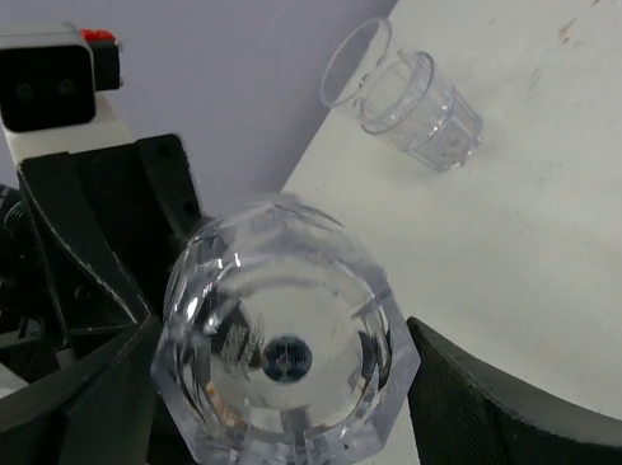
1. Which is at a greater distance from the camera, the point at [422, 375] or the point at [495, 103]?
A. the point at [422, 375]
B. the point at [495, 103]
B.
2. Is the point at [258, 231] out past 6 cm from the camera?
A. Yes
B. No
A.
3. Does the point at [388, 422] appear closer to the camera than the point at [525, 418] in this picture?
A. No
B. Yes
A.
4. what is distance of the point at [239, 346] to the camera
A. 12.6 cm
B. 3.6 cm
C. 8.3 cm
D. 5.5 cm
A.
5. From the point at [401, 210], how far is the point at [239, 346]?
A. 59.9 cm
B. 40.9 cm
B.
